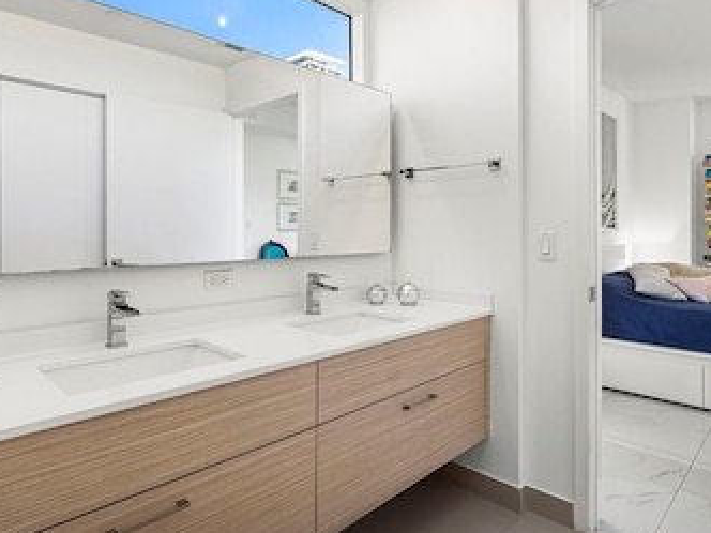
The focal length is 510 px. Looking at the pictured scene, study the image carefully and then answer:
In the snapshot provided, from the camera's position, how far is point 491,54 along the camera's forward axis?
6.83ft

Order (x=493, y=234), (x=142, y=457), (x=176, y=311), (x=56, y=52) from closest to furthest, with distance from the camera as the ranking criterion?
(x=142, y=457) < (x=56, y=52) < (x=176, y=311) < (x=493, y=234)

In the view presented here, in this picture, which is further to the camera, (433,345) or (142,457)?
(433,345)

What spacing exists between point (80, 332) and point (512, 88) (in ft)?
5.92

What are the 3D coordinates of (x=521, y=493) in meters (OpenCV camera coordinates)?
(0.69, 0.93, 2.18)

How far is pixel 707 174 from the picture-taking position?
5023 millimetres

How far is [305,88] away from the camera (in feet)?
7.11

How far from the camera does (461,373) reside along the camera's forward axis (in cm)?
206

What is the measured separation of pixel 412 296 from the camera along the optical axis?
2.32 m

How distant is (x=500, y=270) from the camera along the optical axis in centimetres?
215

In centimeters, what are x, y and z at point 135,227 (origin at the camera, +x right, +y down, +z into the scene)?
(-72, -14, 169)

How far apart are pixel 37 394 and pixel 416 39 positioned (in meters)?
2.08

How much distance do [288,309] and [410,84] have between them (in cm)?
121

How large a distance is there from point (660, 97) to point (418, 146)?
395cm

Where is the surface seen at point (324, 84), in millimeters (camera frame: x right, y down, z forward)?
(-135, -834, 2251)

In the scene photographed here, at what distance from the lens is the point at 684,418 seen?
10.2 feet

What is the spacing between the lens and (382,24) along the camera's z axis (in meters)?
2.49

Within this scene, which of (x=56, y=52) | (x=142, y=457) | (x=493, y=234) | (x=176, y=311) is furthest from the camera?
(x=493, y=234)

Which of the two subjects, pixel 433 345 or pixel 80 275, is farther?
pixel 433 345

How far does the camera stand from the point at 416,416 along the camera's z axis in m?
1.86

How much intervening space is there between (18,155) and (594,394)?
6.95ft

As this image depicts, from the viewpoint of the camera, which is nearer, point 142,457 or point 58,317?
point 142,457

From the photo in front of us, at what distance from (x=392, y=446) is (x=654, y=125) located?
4958mm
